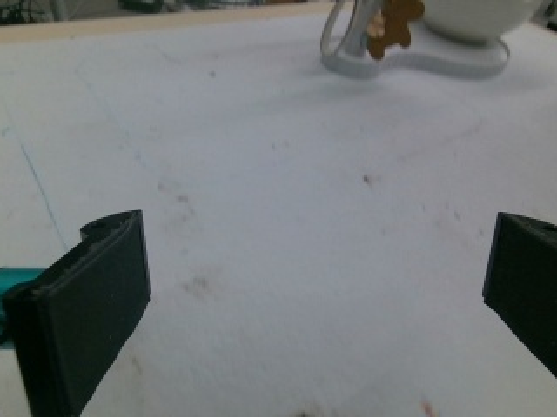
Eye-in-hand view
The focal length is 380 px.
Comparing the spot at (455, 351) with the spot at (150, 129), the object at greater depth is the spot at (150, 129).
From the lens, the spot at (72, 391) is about 0.061 m away.
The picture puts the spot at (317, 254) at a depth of 0.193 m.
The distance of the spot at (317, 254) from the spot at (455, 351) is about 0.076 m.
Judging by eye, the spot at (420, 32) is 0.417 m from the camera.
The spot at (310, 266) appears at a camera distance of 0.188 m.
